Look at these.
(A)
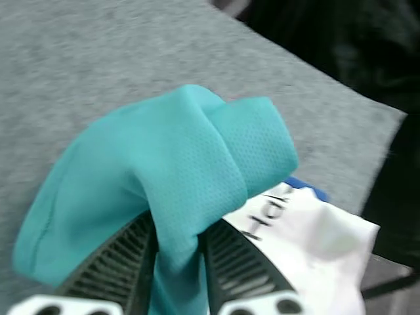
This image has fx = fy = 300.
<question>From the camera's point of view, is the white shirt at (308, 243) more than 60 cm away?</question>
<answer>No.</answer>
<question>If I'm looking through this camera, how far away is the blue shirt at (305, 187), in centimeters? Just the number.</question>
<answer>29.4</answer>
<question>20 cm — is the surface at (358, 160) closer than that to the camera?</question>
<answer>No.</answer>
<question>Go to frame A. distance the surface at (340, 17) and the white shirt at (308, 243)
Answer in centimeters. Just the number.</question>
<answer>44.8</answer>
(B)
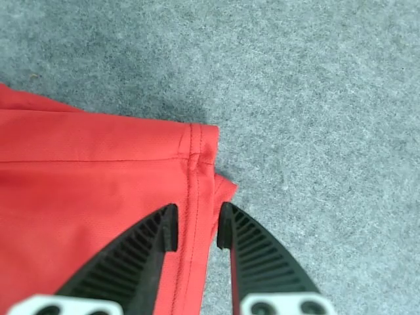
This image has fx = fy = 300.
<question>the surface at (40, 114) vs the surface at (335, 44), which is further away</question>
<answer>surface at (335, 44)</answer>
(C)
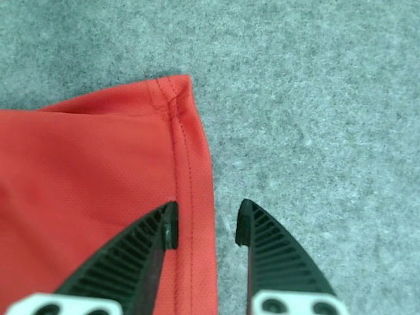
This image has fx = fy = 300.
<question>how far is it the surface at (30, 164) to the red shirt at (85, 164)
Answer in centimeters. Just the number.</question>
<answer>2.9</answer>
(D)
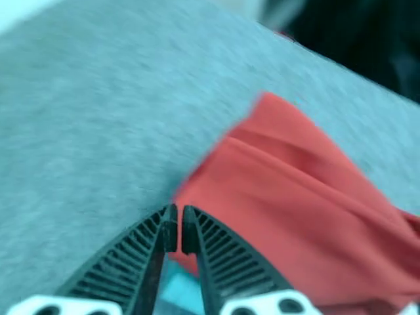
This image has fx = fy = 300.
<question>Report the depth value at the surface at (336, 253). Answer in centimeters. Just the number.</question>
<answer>19.2</answer>
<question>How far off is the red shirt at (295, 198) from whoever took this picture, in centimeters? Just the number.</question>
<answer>20.0</answer>
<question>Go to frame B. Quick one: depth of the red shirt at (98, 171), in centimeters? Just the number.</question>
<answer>17.5</answer>
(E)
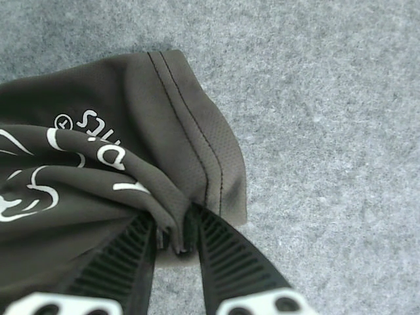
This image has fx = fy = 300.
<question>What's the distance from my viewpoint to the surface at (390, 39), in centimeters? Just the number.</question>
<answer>17.7</answer>
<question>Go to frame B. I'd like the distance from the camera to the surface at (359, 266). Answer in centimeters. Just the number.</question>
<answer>22.3</answer>
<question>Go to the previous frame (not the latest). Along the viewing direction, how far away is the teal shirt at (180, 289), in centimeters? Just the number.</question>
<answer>23.2</answer>
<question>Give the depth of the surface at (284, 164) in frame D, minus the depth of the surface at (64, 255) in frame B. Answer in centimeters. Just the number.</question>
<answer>3.7</answer>
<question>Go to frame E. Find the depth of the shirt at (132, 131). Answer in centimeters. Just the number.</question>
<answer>15.2</answer>
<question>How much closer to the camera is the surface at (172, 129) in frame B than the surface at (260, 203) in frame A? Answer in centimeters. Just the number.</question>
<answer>8.8</answer>
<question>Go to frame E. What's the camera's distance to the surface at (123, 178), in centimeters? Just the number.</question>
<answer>13.0</answer>
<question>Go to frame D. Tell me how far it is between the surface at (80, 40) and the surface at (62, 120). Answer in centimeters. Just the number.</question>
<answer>13.7</answer>
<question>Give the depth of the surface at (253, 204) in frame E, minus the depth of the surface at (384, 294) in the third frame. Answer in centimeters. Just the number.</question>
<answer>3.3</answer>
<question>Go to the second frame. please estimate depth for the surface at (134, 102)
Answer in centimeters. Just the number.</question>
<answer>20.5</answer>
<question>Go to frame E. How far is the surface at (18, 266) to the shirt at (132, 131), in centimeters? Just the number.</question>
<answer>8.4</answer>
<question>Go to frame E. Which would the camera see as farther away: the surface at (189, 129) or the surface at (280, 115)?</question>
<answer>surface at (280, 115)</answer>
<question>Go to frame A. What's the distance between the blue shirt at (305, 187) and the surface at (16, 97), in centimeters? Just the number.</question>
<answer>31.1</answer>
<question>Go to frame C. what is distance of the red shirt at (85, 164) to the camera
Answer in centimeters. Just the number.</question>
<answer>15.5</answer>
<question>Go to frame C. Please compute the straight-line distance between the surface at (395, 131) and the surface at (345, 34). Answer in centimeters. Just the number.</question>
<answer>6.2</answer>
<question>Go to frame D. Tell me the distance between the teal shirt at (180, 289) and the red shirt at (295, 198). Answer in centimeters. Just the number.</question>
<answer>11.5</answer>
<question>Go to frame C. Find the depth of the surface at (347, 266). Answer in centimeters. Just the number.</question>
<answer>15.5</answer>
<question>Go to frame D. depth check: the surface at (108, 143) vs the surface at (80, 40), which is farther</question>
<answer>surface at (80, 40)</answer>
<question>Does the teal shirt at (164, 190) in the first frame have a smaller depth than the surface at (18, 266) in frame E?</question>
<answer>Yes.</answer>
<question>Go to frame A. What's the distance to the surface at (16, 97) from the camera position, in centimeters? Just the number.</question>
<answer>30.8</answer>
